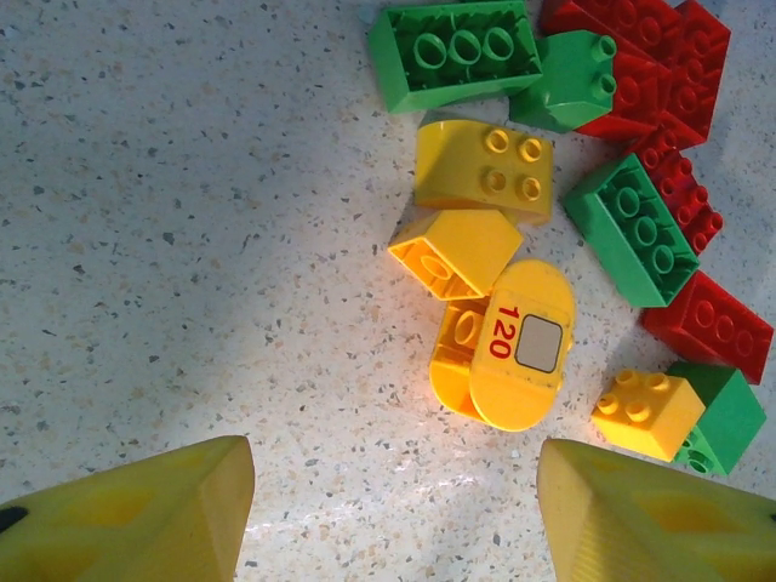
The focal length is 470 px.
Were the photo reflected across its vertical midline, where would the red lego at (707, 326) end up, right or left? Left
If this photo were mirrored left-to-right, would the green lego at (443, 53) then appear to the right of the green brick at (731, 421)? Yes
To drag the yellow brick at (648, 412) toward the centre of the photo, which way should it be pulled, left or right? Left
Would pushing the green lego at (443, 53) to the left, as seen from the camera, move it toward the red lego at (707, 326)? No
